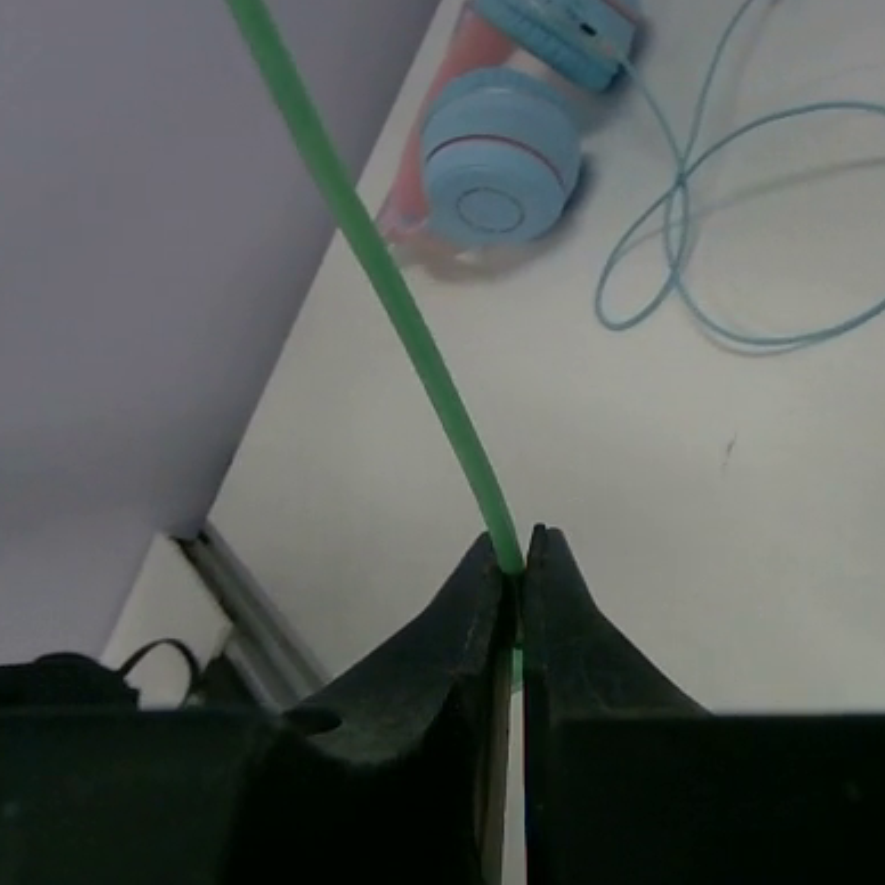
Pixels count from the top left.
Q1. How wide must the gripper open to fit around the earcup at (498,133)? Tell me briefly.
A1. For the earcup at (498,133), the width is 7.2 cm.

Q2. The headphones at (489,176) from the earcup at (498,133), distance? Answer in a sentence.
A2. A straight line from the headphones at (489,176) to the earcup at (498,133) would be 1.9 cm long.

